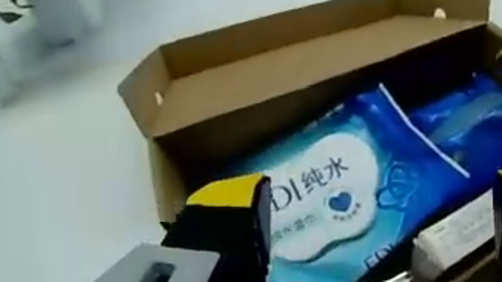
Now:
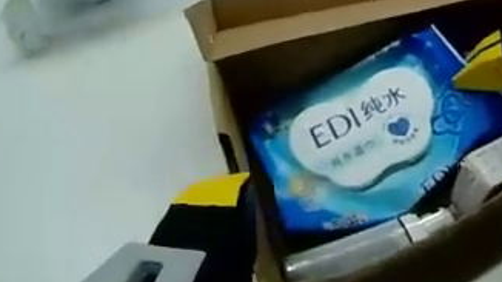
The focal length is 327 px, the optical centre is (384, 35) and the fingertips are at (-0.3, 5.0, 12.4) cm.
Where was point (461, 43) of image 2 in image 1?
[411, 103]
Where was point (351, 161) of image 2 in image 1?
[292, 235]
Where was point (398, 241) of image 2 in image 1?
out of view
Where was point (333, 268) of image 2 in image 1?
out of view
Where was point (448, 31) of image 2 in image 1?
[397, 90]
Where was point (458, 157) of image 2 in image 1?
[403, 236]
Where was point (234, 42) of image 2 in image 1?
[176, 112]
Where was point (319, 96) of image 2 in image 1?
[260, 164]
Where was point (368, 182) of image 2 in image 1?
[311, 256]
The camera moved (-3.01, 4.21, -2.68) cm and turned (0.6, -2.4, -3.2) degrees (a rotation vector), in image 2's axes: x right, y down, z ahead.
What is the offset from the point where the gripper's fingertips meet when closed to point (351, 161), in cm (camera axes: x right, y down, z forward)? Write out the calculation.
Same point in image 1: (292, 235)
Lens distortion: too large to triangulate
Depth ≈ 20.3 cm
Right of the camera ≈ -2.2 cm
Down from the camera ≈ 8.3 cm
From the fingertips = (right, down, depth) - fingertips = (-2.2, 8.3, 20.3) - (-0.3, 5.0, 12.4) = (-1.9, 3.3, 7.9) cm
Is that point where the fingertips would close? no
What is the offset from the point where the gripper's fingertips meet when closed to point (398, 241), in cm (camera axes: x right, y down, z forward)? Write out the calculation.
Same point in image 1: out of view, so can't triangulate
Depth ≈ 17.3 cm
Right of the camera ≈ 0.8 cm
Down from the camera ≈ 12.7 cm
From the fingertips = (right, down, depth) - fingertips = (0.8, 12.7, 17.3) - (-0.3, 5.0, 12.4) = (1.1, 7.7, 4.9) cm
Is that point where the fingertips would close? no
